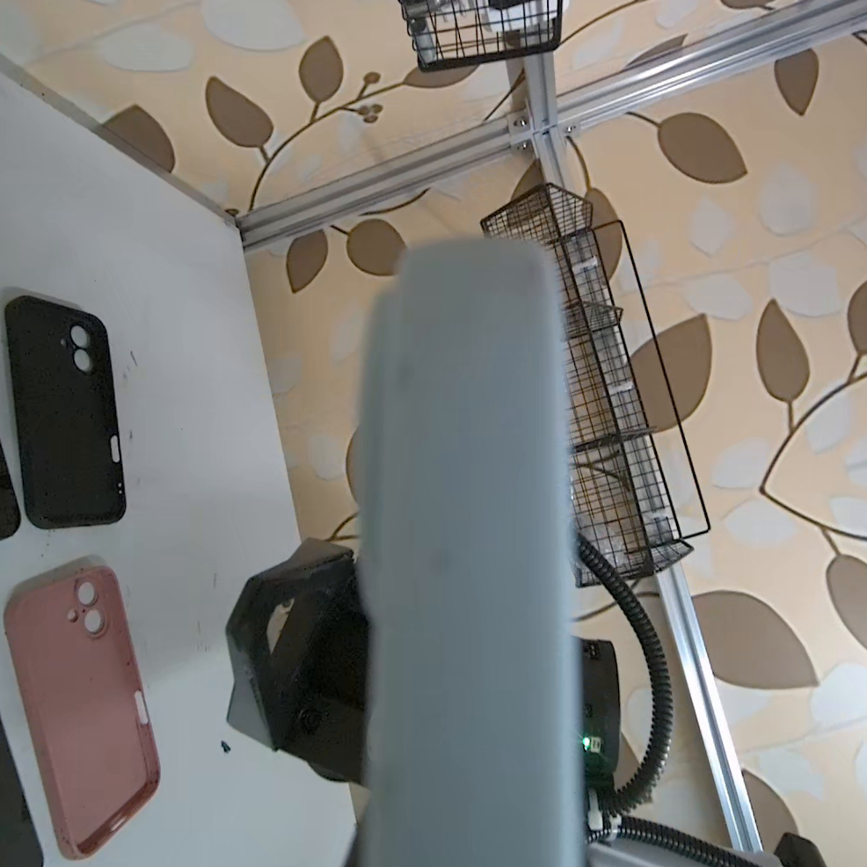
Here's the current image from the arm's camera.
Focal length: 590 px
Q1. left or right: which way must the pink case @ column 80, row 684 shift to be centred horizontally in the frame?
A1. Right

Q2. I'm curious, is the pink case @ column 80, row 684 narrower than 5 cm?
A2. No

